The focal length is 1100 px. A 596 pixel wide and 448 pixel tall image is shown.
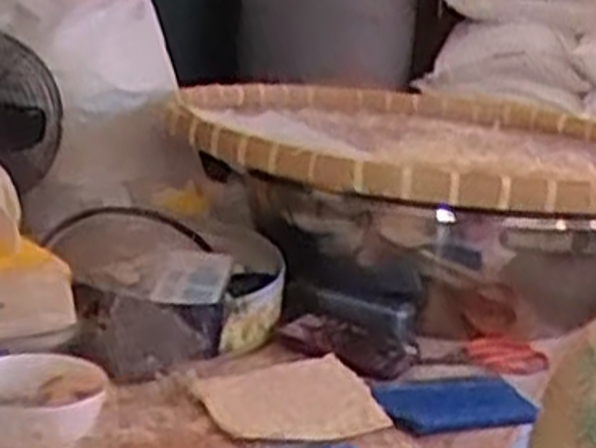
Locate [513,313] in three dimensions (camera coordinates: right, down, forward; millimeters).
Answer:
(252, 105, 1280)

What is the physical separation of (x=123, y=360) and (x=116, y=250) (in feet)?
0.946

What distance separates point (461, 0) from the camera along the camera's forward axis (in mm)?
1987

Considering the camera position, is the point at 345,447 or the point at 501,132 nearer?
the point at 345,447

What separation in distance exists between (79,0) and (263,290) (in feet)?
1.397

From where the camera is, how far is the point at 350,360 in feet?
3.768

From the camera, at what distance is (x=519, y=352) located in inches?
47.33

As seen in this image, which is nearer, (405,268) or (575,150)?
(405,268)

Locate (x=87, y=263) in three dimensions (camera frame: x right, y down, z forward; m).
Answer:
(-0.243, 0.046, 1.303)

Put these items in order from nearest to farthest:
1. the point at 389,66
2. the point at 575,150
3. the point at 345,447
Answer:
1. the point at 345,447
2. the point at 575,150
3. the point at 389,66

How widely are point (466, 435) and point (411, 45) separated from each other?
1273 mm

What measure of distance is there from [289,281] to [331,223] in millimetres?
96

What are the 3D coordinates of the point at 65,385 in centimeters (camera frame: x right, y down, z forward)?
(-19.7, 13.7, 95.2)

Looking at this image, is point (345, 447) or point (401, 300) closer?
point (345, 447)

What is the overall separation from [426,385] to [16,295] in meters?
0.406

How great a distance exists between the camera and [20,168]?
4.209ft

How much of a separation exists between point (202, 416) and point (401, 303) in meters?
0.290

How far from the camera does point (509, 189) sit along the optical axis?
105.2 centimetres

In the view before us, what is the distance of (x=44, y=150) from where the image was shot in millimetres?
1301

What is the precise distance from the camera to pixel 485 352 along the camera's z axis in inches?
47.43

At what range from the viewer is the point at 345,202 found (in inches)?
45.04

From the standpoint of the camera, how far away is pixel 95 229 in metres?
1.313

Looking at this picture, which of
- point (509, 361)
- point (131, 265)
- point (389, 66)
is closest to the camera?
point (509, 361)
